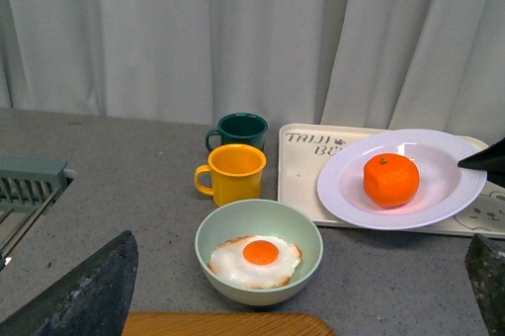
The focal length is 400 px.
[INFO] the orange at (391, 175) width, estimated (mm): 72
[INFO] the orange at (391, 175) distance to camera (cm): 52
